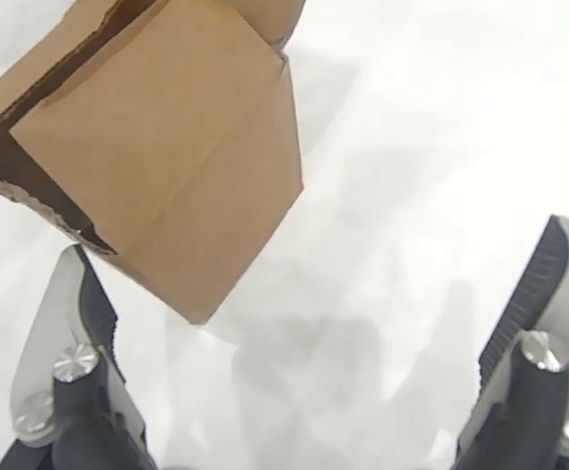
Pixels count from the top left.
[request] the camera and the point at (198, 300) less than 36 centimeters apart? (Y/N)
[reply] Y
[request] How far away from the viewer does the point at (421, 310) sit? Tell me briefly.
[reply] The depth of the point at (421, 310) is 17.4 centimeters.
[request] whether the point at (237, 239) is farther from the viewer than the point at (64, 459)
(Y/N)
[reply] Y
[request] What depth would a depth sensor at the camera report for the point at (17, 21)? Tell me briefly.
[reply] Relative to the camera, the point at (17, 21) sits at a depth of 27.1 centimeters.
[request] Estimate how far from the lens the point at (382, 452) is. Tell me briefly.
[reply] Measured from the camera, the point at (382, 452) is 15.6 centimeters away.
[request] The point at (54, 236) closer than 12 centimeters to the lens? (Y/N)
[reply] N
